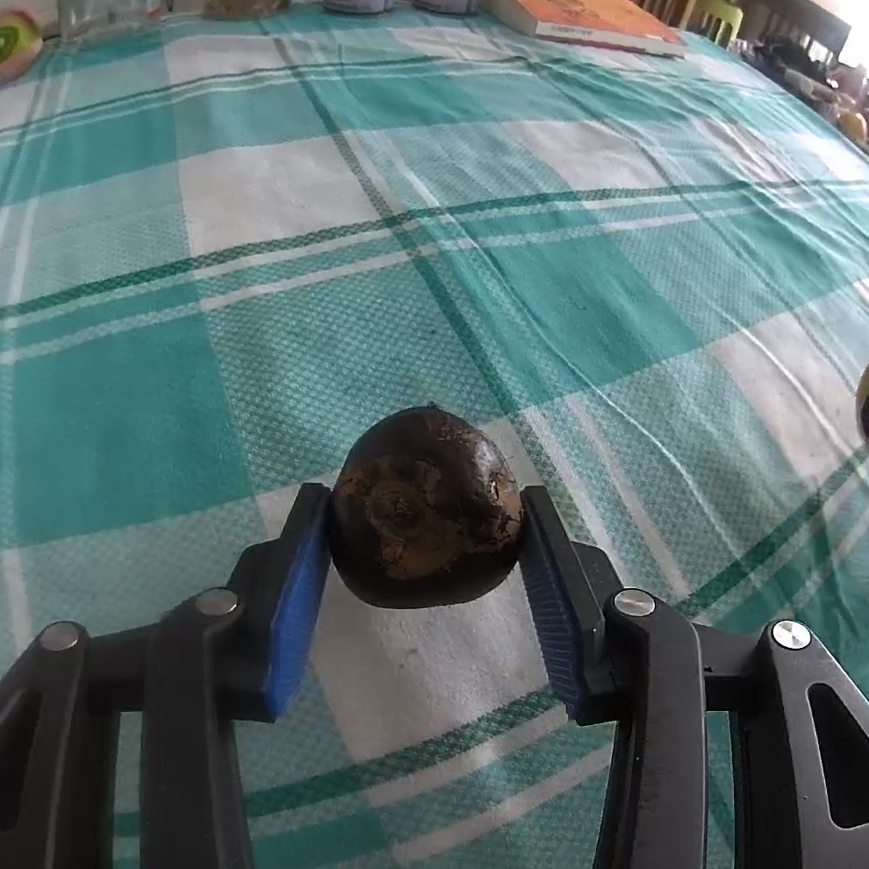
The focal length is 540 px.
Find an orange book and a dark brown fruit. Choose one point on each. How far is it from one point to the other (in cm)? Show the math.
Orange book: pixel (551, 10), depth ≈ 41.4 cm
Dark brown fruit: pixel (425, 529), depth ≈ 9.6 cm
Gap across the image ≈ 37.2 cm
Depth gap = 41.4 - 9.6 = 31.8 cm
Total distance = sqrt(gap across the image^2 + depth gap^2) = sqrt(37.2^2 + 31.8^2) = 48.9 cm
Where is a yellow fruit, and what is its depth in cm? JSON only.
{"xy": [849, 121], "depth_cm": 58.1}
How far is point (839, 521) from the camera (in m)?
0.15
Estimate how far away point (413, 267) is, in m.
0.20
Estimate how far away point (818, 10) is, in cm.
185.7
